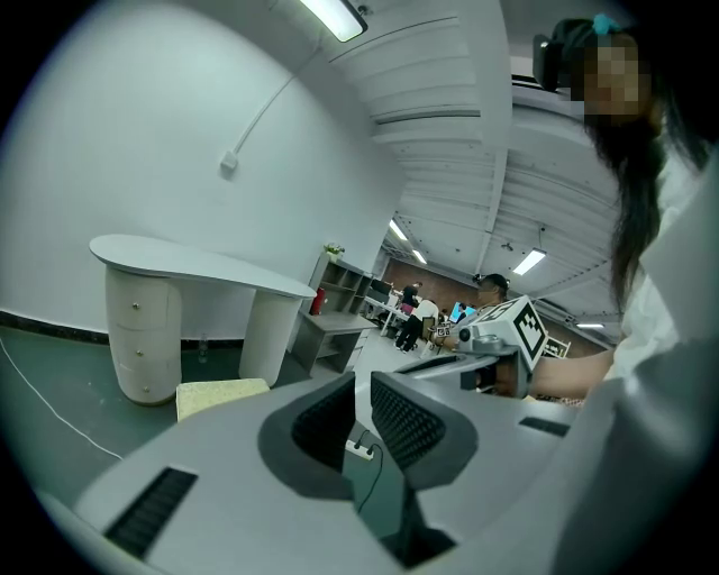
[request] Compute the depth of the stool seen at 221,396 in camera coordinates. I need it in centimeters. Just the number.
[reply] 43
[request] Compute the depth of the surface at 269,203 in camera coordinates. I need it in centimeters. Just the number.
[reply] 107
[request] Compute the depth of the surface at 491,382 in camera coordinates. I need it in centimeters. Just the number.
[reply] 15
